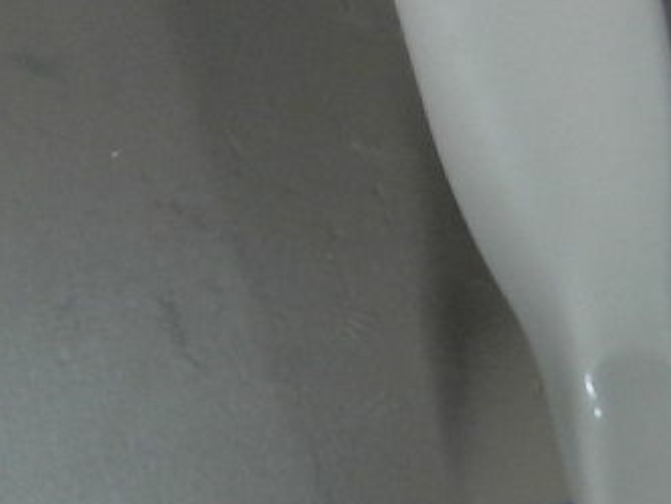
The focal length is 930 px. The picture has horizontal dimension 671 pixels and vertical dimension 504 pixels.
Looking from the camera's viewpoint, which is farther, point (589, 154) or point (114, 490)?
point (114, 490)

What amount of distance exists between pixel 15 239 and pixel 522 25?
11.8 cm

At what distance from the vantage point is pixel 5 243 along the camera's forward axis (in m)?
0.20

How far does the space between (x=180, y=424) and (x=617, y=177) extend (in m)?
0.11

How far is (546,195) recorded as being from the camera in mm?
135

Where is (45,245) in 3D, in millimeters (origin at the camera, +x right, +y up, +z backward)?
(-59, 1, -201)

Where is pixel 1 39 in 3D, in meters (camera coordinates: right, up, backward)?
(-0.065, 0.042, -0.196)

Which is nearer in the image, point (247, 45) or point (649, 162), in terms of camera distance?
point (649, 162)

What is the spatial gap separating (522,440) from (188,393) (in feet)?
0.24

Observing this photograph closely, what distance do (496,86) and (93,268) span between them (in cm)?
10.2

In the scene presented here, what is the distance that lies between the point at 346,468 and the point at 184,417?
36 mm

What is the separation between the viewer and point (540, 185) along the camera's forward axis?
13.5 centimetres

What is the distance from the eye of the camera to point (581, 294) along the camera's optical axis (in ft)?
0.45

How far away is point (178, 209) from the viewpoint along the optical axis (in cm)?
19.7

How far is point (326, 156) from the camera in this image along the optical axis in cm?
19.3

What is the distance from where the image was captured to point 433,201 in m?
0.19

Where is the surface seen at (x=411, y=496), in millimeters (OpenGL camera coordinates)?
(16, -54, -202)

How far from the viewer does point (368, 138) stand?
0.19m

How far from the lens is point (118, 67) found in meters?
0.19

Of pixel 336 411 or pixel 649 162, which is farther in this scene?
pixel 336 411
